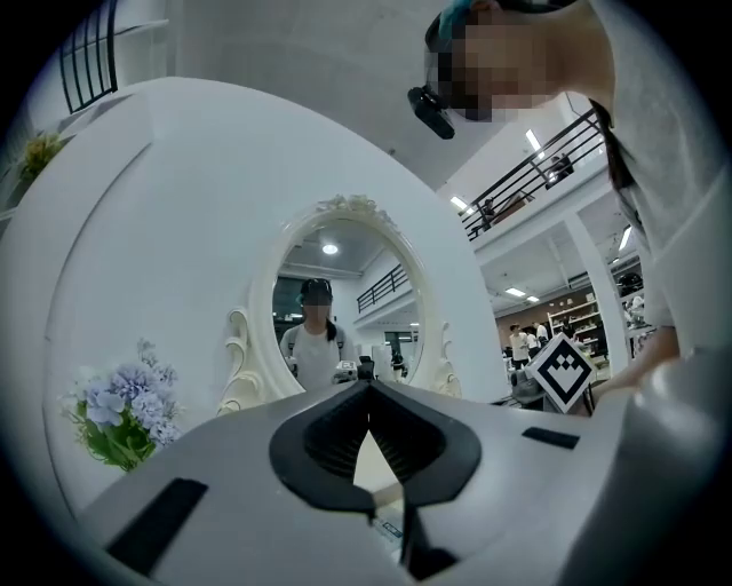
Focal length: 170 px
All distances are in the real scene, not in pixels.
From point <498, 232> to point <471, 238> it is 33.9 inches.
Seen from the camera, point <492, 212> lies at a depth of 108.0 inches.
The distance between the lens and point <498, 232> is 91.3 inches.
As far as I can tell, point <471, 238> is 124.6 inches from the camera.
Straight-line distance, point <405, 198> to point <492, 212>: 125.1 inches.
